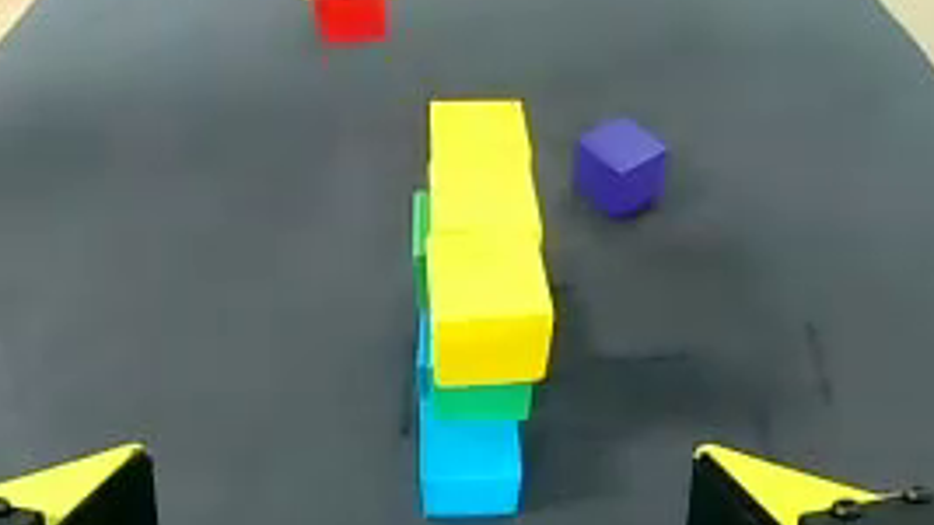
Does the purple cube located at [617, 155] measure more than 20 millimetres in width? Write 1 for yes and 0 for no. 1
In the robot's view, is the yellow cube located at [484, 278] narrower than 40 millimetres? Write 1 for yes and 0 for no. 1
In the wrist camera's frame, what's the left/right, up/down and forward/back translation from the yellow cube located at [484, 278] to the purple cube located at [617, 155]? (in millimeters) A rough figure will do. right 65, up 39, forward 131
